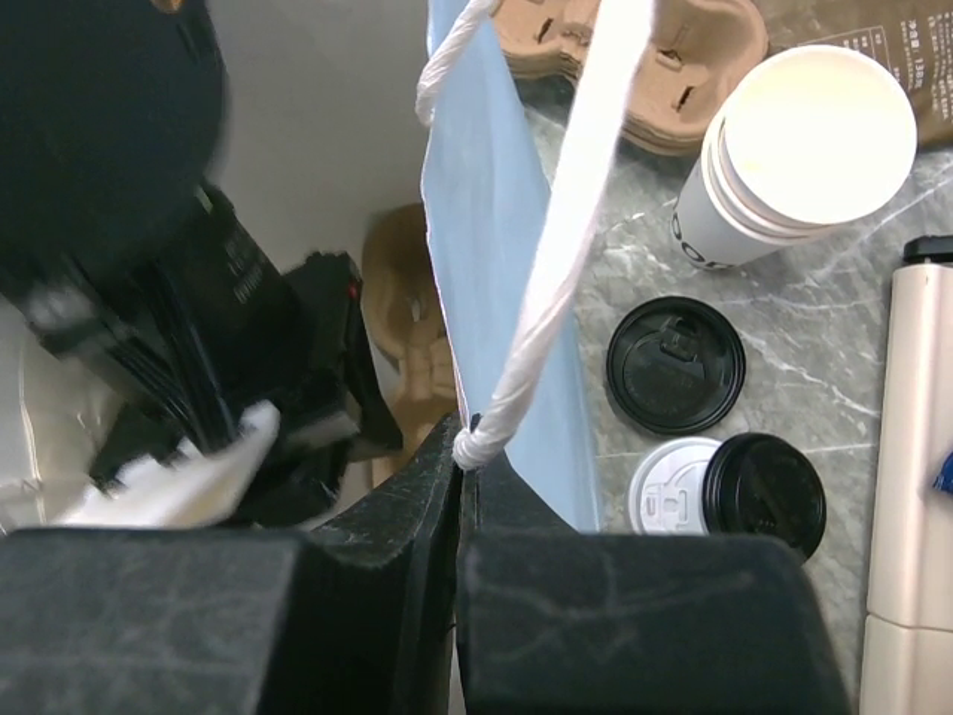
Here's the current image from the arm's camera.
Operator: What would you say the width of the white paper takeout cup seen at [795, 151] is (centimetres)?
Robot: 9 centimetres.
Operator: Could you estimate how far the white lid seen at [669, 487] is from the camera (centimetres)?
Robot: 37 centimetres.
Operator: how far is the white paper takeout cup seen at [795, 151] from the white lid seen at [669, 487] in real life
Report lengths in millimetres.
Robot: 209 millimetres.
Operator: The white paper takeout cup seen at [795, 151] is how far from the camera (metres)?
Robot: 0.28 metres.
